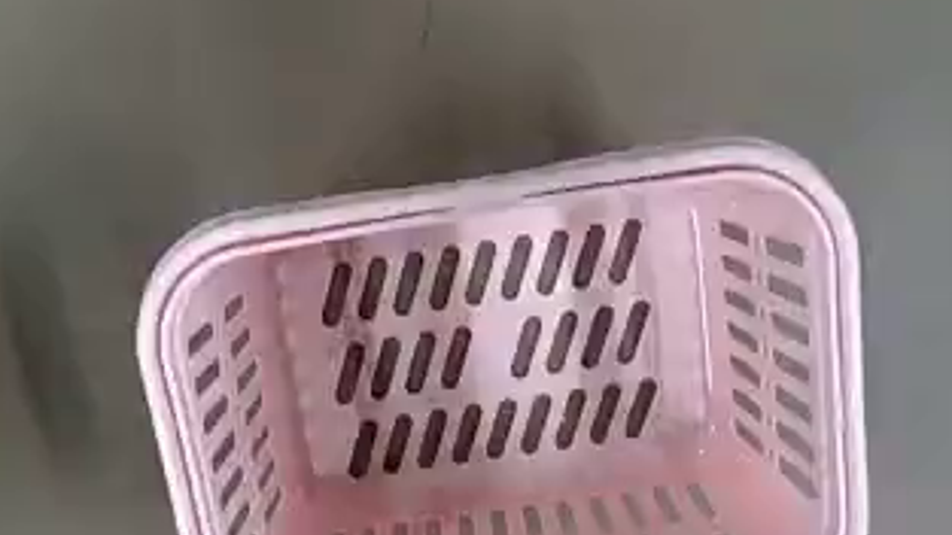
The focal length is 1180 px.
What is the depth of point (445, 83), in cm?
56.6
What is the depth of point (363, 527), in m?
0.611
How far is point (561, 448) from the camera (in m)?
0.618
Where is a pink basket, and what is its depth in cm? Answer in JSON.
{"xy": [518, 421], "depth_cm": 61.4}
